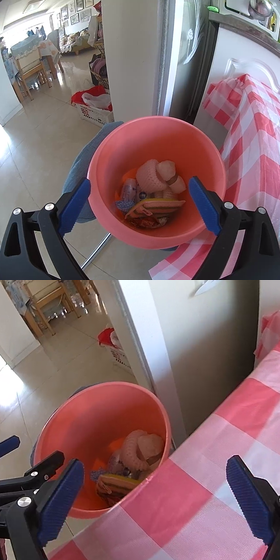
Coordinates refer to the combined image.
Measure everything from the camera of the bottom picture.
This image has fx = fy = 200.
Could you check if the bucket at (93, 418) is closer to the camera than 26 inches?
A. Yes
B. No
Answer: A
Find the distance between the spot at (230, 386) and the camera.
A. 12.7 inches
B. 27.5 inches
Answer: B
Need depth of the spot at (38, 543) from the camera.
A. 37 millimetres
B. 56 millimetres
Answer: B
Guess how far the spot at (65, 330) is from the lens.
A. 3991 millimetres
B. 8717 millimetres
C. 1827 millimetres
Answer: C
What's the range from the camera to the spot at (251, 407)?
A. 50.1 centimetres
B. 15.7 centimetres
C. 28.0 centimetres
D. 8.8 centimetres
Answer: B
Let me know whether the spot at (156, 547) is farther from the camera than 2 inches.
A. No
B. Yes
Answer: B
